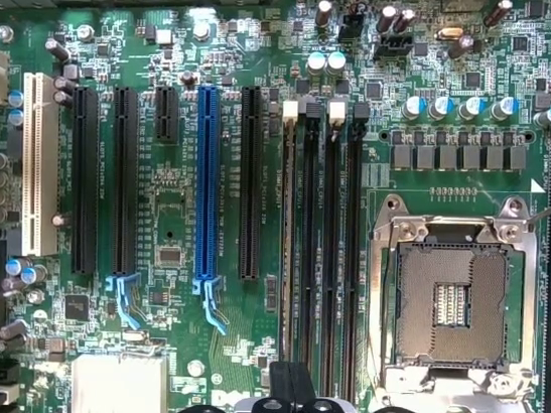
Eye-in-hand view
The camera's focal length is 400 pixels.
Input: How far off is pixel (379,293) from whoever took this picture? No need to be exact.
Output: 19 cm.
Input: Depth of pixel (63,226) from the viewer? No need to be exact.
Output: 19 cm.
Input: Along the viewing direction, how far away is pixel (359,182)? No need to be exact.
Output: 19 cm.
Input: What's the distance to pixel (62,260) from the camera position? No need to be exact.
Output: 19 cm.
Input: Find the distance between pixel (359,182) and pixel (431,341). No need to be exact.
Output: 8 cm.
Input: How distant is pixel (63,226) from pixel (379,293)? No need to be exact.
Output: 15 cm.
